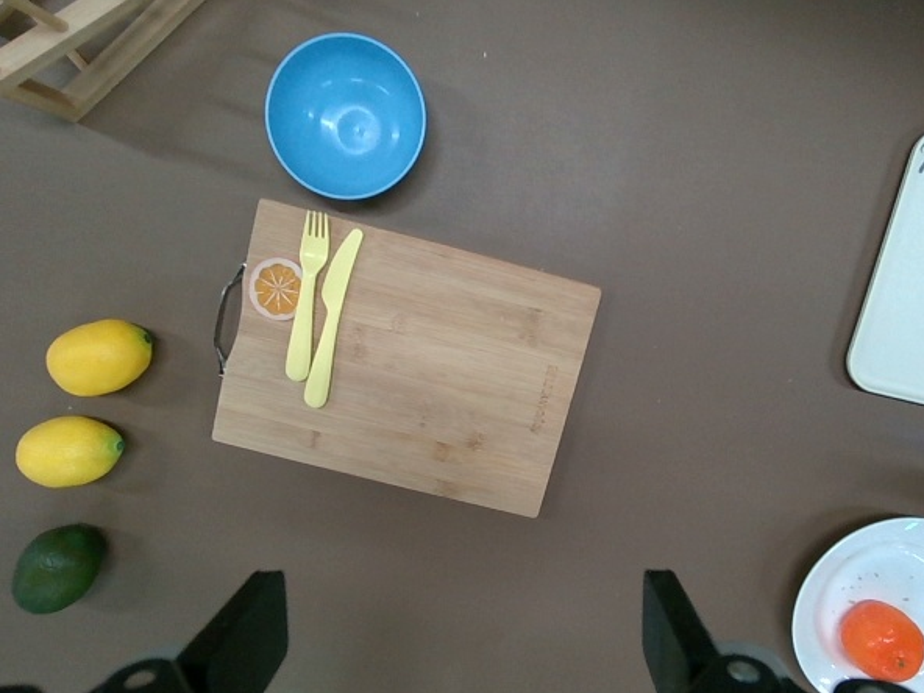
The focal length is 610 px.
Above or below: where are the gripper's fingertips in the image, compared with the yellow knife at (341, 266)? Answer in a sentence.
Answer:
The gripper's fingertips appear below the yellow knife at (341, 266) in the image.
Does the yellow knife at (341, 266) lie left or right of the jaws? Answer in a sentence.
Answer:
The answer is left.
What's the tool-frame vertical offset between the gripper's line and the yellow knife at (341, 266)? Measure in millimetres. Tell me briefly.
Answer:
Roughly 109mm up.
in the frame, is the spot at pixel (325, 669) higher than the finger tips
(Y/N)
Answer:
N.
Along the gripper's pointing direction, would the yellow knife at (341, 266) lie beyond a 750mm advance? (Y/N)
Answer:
N
